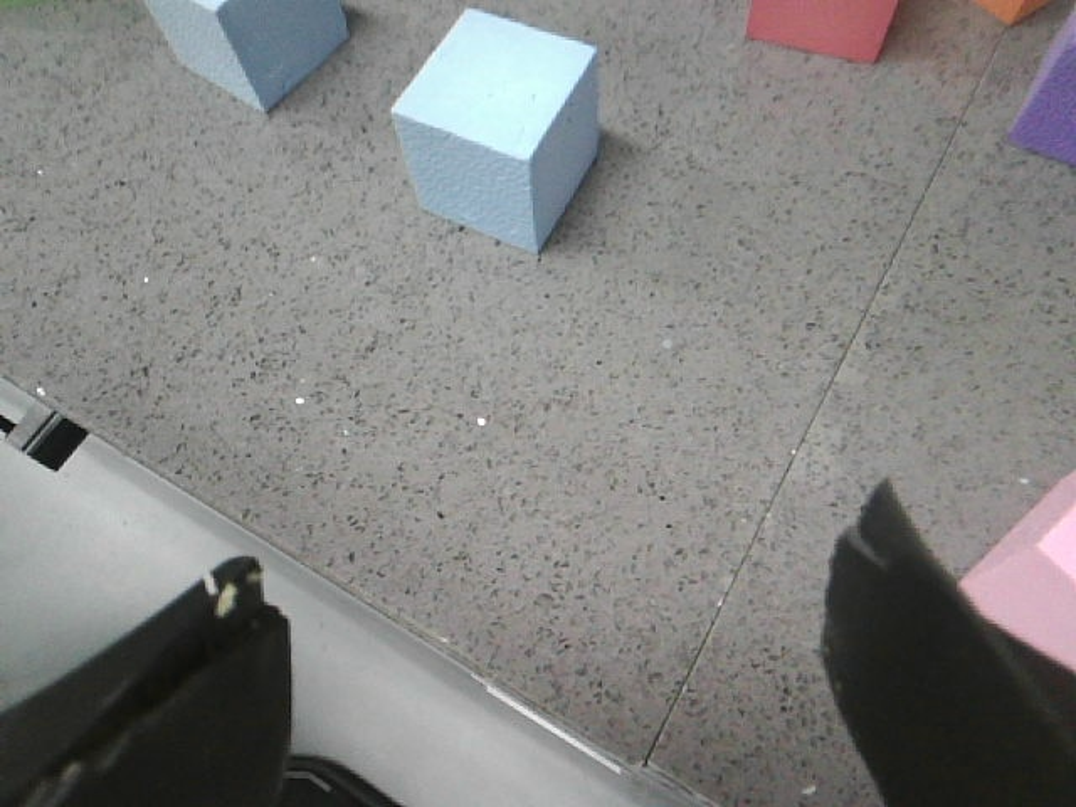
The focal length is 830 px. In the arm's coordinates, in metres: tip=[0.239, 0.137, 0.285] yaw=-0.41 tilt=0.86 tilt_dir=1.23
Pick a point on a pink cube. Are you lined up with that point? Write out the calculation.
Pink cube: at (846, 29)
Where the gripper would land if lowered vertically: (596, 740)
Error right in the image ≈ 0.125 m
Error up in the image ≈ 0.285 m
Image right, in the arm's axes = (cos(yaw), sin(yaw)) = (cos(-0.41), sin(-0.41)) = (0.917, -0.399)
Image up, in the arm's axes = (-sin(yaw), cos(yaw)) = (0.399, 0.917)
Move = error right × image right + error up × image up = 0.125 × (0.917, -0.399) + 0.285 × (0.399, 0.917) = (0.228, 0.211) m
Goal = tip + move = (0.239, 0.137) + (0.228, 0.211) = (0.467, 0.348) m
Distance to move = √(0.228² + 0.211²) = 0.311 m
Lined up (within 0.02 m)? 0.311 ≥ 0.02, so no
